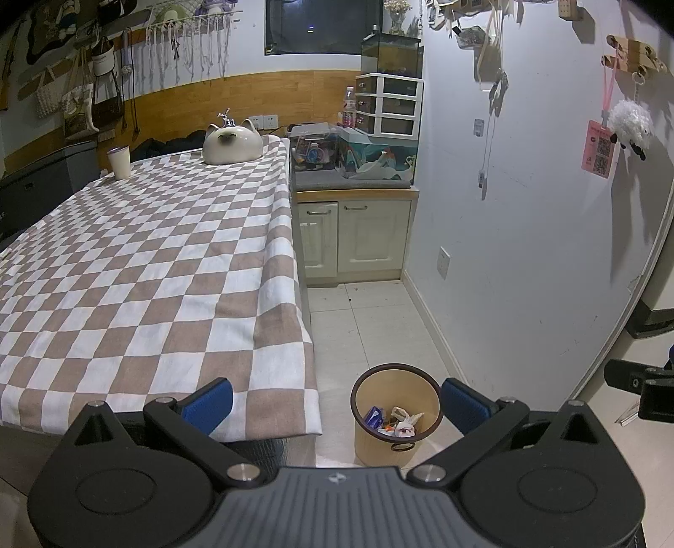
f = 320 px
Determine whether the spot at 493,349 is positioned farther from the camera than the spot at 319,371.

no

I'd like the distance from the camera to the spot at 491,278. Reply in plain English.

About 87.3 cm from the camera.

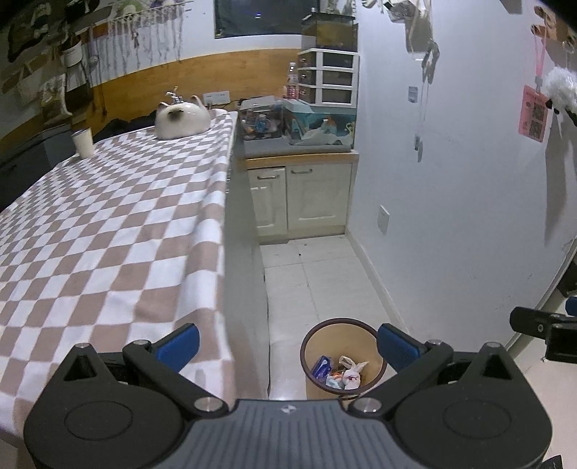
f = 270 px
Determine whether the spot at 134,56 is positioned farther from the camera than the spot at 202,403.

yes

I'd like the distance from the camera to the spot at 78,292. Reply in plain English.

About 21.0 cm from the camera.

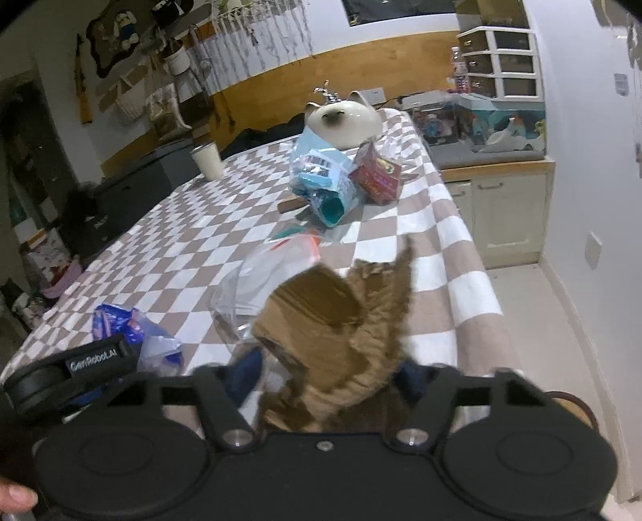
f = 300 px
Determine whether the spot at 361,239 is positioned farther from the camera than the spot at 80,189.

no

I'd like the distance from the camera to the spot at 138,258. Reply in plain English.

About 45.6 cm from the camera.

